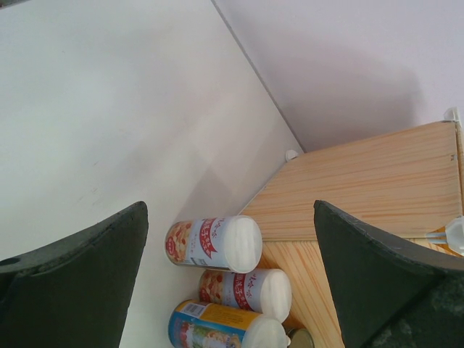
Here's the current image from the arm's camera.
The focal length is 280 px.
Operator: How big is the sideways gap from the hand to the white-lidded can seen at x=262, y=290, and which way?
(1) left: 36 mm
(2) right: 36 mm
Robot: 2
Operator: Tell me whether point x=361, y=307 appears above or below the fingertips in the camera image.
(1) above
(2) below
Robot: 2
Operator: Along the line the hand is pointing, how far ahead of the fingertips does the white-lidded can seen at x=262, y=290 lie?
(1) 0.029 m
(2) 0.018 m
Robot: 1
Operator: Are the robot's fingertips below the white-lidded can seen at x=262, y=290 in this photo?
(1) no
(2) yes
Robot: 1
